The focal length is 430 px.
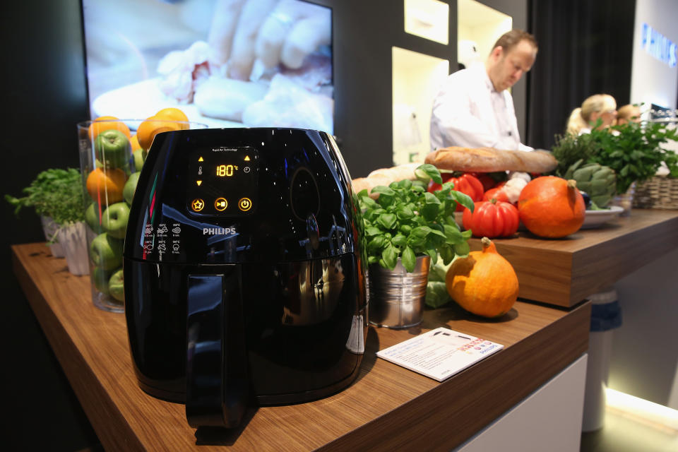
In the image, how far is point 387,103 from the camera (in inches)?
120

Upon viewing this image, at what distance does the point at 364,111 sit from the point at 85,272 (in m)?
2.22

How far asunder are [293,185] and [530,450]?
55 centimetres

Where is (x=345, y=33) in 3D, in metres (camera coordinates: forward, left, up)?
(2.79, -0.04, 1.24)

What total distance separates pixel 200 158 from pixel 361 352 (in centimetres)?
26

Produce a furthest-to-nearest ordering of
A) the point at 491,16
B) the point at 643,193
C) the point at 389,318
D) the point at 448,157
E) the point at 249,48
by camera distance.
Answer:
the point at 491,16 > the point at 249,48 > the point at 643,193 > the point at 448,157 > the point at 389,318

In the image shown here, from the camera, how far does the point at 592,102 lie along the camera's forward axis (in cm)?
328

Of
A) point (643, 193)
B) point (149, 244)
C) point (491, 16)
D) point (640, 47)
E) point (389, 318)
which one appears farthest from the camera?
point (640, 47)

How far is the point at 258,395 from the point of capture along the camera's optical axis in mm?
411

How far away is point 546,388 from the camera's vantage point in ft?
2.17

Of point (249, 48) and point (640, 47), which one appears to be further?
point (640, 47)

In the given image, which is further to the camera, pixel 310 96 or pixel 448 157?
pixel 310 96

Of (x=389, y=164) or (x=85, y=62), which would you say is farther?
(x=389, y=164)

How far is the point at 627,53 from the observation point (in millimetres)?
5391

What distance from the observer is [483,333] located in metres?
0.62

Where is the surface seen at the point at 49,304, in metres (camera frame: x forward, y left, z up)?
(0.76, 0.51, -0.14)

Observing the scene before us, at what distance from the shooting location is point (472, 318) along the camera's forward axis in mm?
684

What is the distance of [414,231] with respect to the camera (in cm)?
57

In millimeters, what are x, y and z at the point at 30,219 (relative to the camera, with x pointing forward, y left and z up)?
(1722, 1232, 27)

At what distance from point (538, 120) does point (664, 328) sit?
11.0 feet

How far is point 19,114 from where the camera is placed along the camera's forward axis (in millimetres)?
1692

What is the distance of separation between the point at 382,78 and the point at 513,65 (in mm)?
909

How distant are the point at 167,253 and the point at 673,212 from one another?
1743 mm
